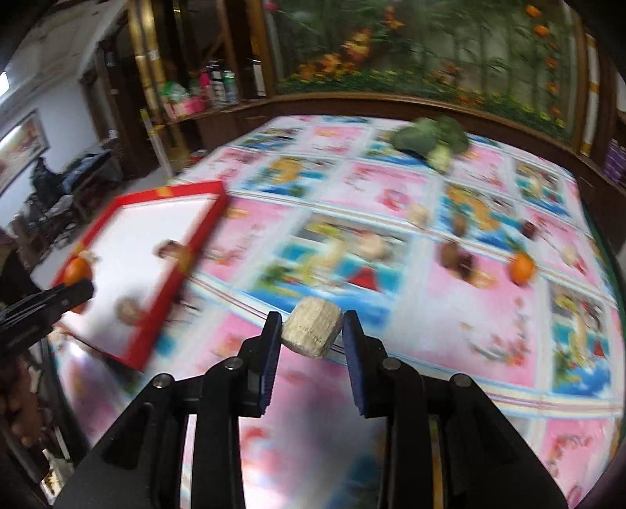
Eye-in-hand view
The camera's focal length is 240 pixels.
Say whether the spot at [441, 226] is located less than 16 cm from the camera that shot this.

no

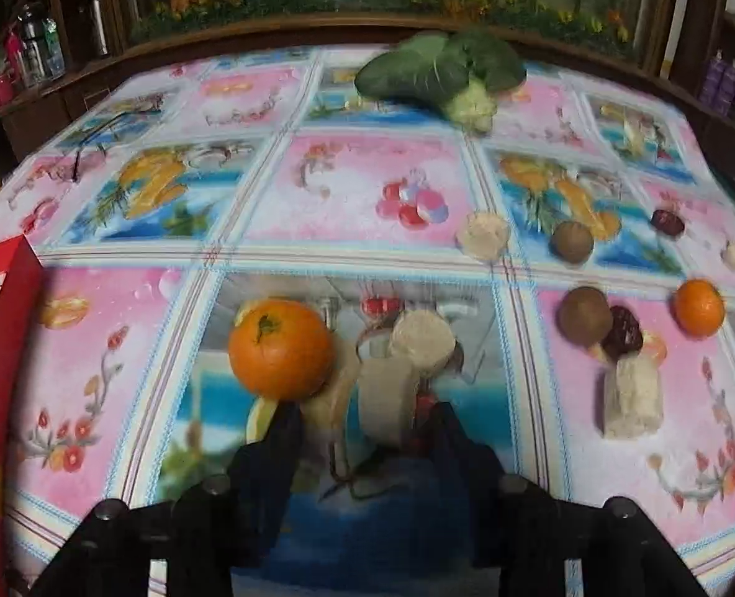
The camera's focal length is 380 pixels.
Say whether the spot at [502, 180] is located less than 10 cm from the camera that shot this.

no

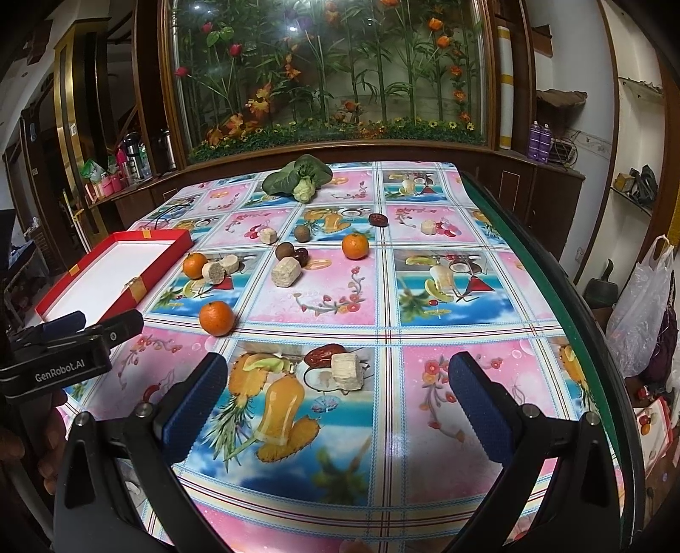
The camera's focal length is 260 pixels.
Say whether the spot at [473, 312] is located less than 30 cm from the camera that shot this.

yes

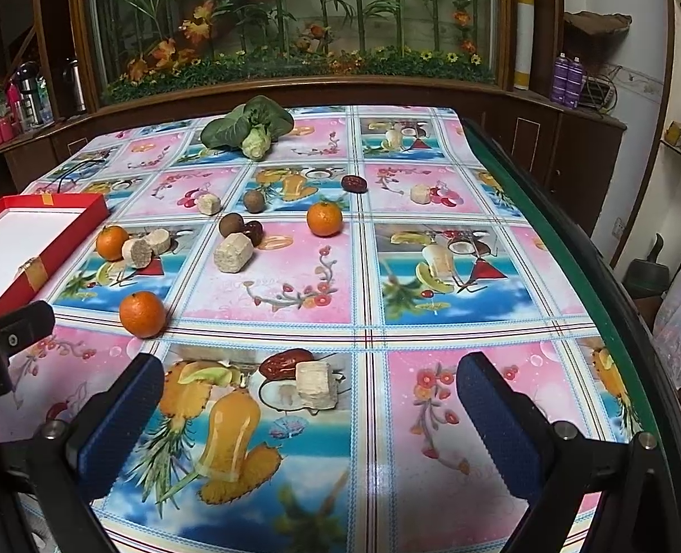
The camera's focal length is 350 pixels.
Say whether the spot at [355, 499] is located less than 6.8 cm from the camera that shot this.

no

